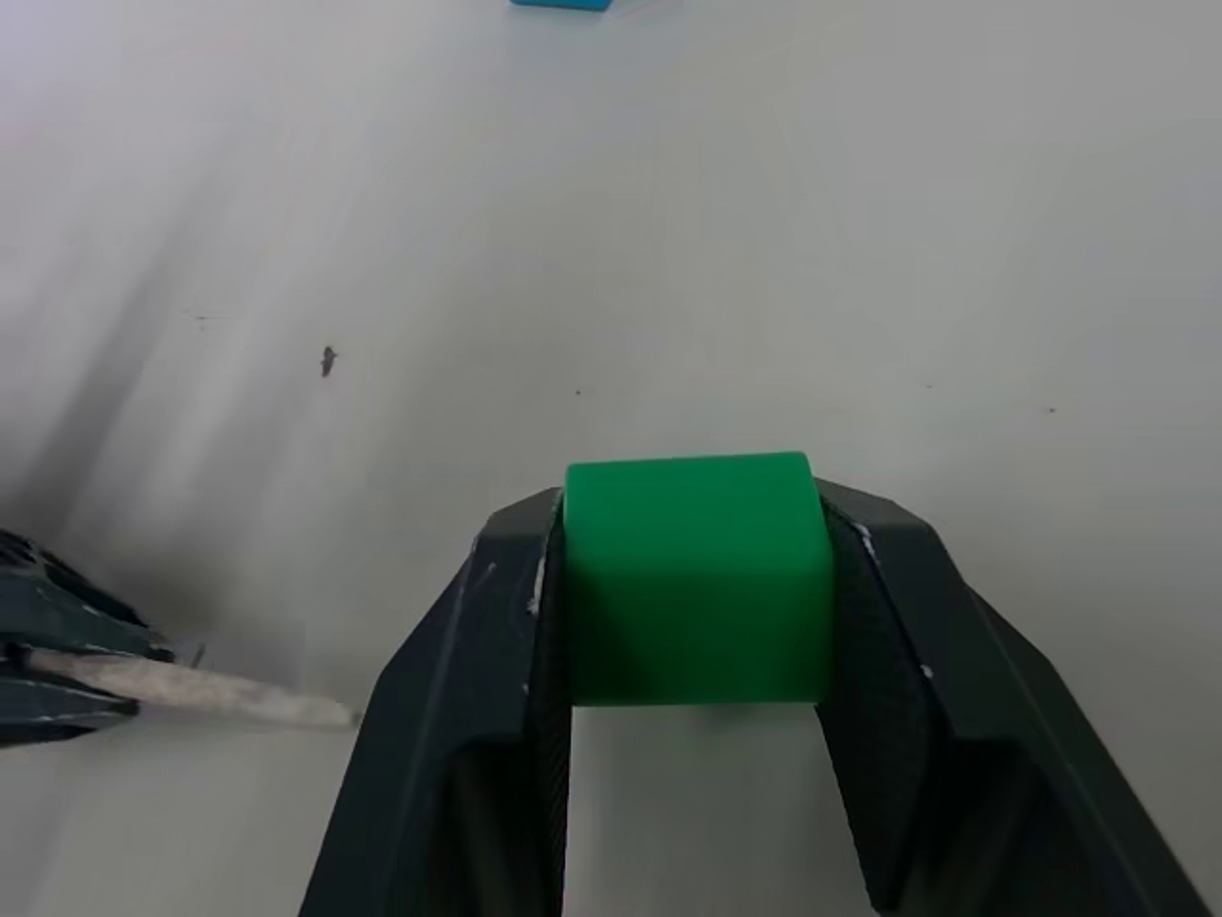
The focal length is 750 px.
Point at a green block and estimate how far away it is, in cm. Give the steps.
Position in the image: (697, 558)
Opposite edges: (695, 459), (701, 702)
Span in pixels = sqrt((701 - 695)**2 + (702 - 459)**2) = 243 px
Real span ~ 2.7 cm
Distance from the camera = focal length * real span / span in pixels = 750 * 2.7 / 243 = 8.3 cm
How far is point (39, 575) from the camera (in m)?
0.112
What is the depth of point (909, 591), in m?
0.065
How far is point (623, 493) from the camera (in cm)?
8.3
